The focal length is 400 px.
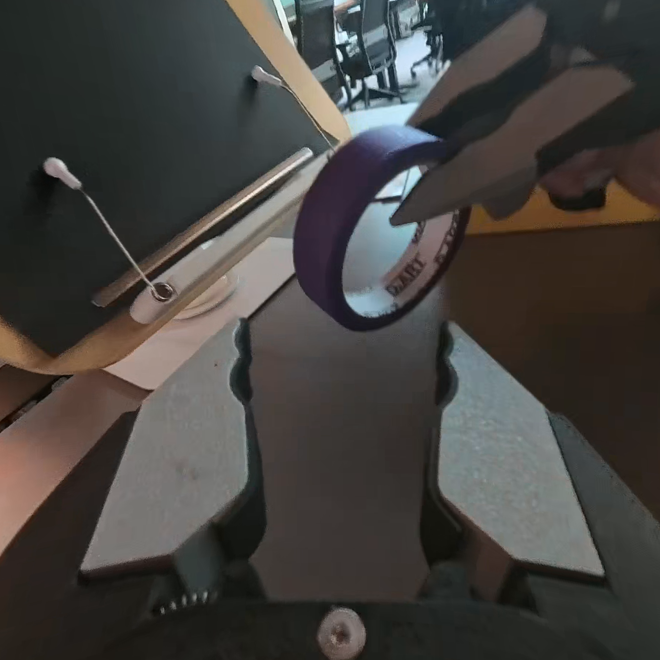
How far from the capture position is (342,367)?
281 millimetres

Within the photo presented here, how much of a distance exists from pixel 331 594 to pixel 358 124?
30.84 inches

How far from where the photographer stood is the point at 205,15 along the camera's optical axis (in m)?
0.331

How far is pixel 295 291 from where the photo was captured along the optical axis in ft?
1.239

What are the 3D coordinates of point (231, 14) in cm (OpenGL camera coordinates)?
(-7.8, 25.4, -34.7)

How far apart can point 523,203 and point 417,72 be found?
5182 mm

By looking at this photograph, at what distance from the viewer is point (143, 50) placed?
292 millimetres

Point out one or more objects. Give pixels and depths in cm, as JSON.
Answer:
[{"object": "purple tape roll", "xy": [317, 237], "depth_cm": 16.5}]

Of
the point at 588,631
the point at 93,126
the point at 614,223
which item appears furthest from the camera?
the point at 614,223

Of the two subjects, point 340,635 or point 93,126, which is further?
point 93,126

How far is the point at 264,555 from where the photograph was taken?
0.192 meters

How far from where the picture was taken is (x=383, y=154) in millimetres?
158

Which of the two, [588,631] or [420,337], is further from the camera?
[420,337]

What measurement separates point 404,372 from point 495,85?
0.159 meters

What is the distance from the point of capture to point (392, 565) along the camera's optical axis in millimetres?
172

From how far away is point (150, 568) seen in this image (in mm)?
60

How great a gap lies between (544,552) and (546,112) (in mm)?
168

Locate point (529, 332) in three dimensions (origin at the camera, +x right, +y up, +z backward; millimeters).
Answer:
(131, -3, -254)
